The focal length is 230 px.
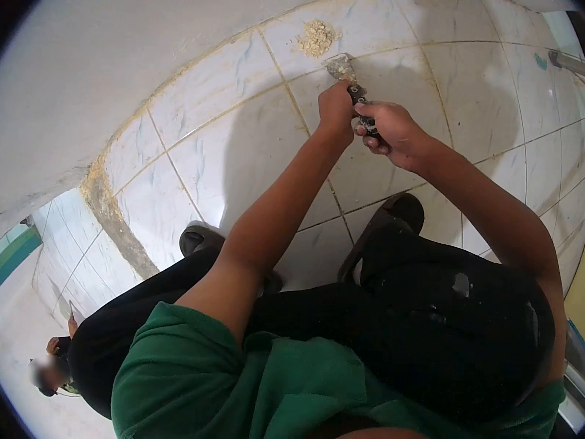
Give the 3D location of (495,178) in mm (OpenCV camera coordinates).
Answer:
(524, -109, 398)

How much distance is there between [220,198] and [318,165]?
26.2 centimetres

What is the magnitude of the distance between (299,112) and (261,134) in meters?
0.083

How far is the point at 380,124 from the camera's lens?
23.0 cm

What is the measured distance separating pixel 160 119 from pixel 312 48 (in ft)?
1.148

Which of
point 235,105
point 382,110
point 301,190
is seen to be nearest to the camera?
point 382,110

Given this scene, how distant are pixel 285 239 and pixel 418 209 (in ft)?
1.022

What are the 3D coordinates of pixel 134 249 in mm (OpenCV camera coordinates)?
(-478, 89, 549)

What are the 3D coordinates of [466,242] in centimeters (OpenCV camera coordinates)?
(48.3, 6.3, 48.7)

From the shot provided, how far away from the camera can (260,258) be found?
0.292m

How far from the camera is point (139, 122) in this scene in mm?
396

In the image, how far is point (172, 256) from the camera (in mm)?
551

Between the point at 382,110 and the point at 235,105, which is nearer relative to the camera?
the point at 382,110

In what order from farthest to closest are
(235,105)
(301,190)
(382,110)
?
(235,105)
(301,190)
(382,110)

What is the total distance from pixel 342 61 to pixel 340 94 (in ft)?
0.384

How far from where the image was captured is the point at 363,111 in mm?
260

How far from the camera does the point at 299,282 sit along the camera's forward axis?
0.543 meters

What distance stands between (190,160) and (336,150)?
318 millimetres

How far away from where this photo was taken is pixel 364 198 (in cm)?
45.6

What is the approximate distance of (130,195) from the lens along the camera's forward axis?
1.582 ft

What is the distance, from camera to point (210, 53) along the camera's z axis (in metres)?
0.338
